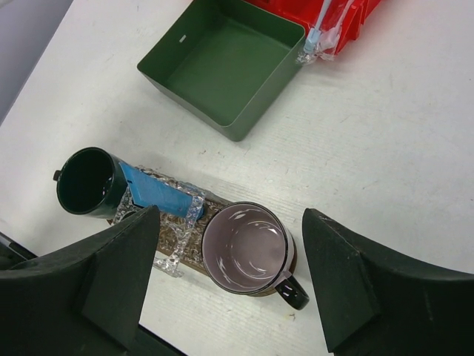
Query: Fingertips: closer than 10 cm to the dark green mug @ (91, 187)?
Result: no
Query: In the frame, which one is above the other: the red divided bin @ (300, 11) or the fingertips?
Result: the red divided bin @ (300, 11)
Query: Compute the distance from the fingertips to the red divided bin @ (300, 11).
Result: 43.2 cm
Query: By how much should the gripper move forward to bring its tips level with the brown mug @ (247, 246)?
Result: 8.8 cm
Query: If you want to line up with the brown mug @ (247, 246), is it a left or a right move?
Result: right
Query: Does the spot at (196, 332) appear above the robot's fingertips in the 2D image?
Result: no
